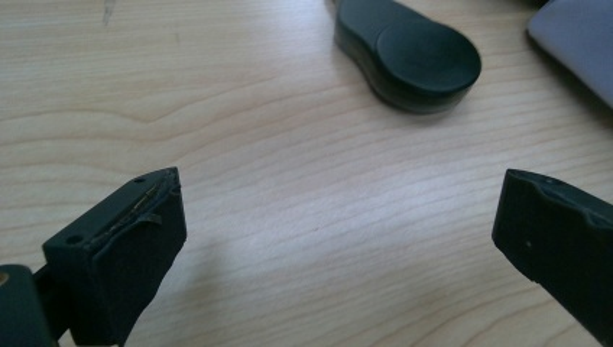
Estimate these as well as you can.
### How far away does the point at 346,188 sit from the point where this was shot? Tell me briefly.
12.4 cm from the camera.

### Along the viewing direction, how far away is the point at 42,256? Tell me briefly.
Close to 10.6 cm.

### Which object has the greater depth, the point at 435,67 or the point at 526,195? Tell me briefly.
The point at 435,67 is farther.

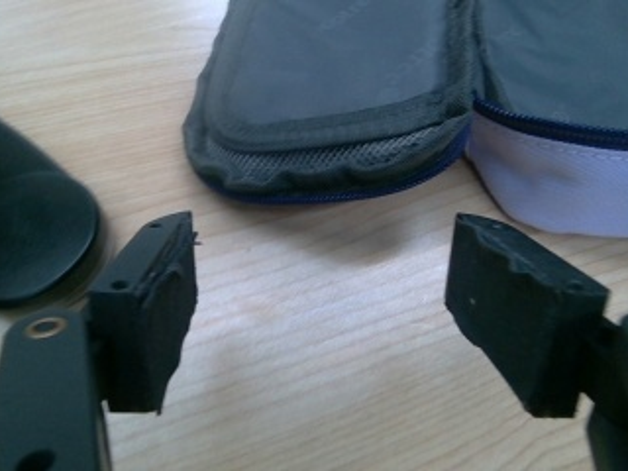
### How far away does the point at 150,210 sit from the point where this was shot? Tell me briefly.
15.1 cm from the camera.

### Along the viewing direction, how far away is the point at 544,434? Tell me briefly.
Close to 12.4 cm.

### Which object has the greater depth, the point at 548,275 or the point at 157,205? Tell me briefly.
The point at 157,205 is farther.

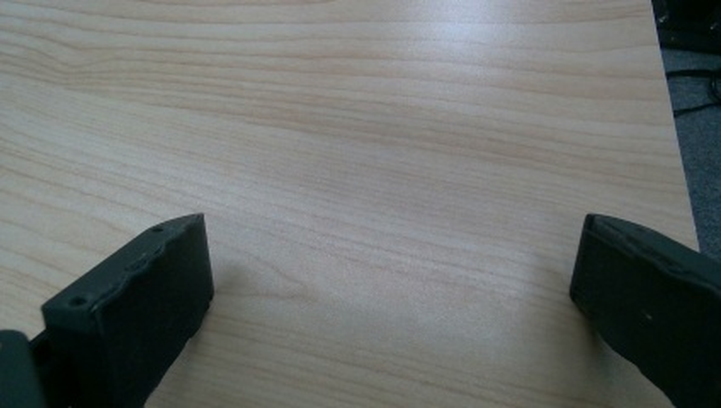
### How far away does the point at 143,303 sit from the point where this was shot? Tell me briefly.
6.3 cm from the camera.

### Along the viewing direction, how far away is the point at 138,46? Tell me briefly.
Close to 13.9 cm.

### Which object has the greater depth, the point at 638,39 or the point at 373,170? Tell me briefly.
The point at 638,39 is farther.

